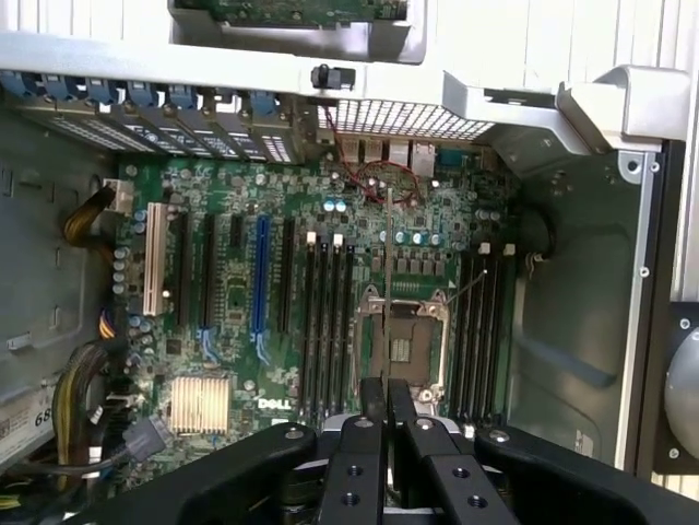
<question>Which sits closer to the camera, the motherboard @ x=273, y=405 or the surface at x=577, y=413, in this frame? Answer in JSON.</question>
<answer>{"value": "surface at x=577, y=413"}</answer>
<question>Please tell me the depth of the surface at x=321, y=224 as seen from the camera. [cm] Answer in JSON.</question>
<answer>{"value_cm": 34.3}</answer>
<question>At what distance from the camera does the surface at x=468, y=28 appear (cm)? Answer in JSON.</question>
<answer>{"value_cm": 36.3}</answer>
